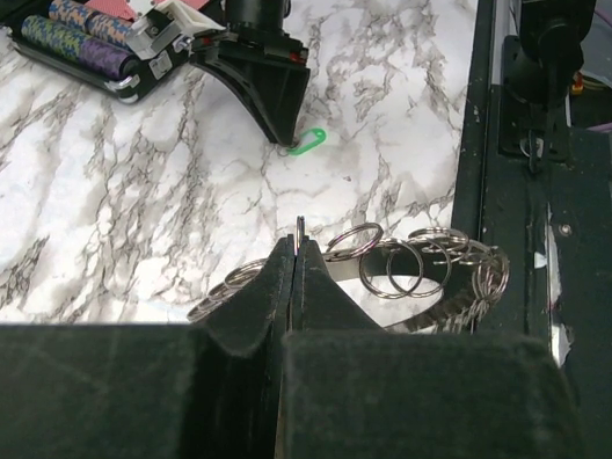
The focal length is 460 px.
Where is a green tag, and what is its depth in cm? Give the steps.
Position in the image: (319, 133)
Opposite edges: (287, 152), (325, 131)
Span in the image = √((325 − 287)² + (152 − 131)²) = 43 px
Physical span ≈ 4.9 cm
Depth = focal length × physical span / span in the image = 460 × 4.9 / 43 = 52.4 cm
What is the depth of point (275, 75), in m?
0.433
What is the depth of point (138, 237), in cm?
43.7
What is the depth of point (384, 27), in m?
0.611
